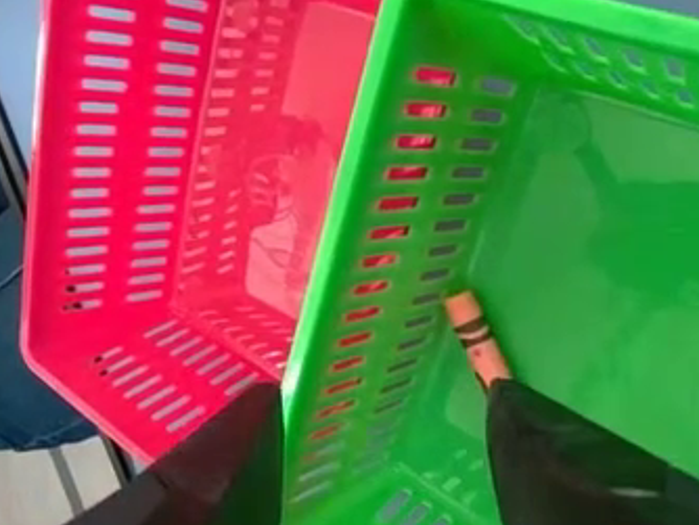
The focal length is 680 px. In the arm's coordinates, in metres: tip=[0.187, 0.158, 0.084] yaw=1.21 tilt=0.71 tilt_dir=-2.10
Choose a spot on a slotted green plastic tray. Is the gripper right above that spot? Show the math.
Slotted green plastic tray: pixel (668, 256)
Going straight down, the gripper lands at: (586, 305)
Offset right in the image: about 0.018 m
Offset up in the image: about 0.015 m
Image right, in the arm's axes = (cos(yaw), sin(yaw)) = (cos(1.21), sin(1.21)) = (0.353, 0.936)
Image up, in the arm's axes = (-sin(yaw), cos(yaw)) = (-0.936, 0.353)
Move = offset right * image right + offset up * image up = 0.018 * (0.353, 0.936) + 0.015 * (-0.936, 0.353) = (-0.008, 0.022) m
Goal = tip + move = (0.187, 0.158) + (-0.008, 0.022) = (0.179, 0.180) m
Distance to move = sqrt((-0.008)^2 + 0.022^2) = 0.023 m
Lined up (within 0.02 m)? 0.023 >= 0.02, so no
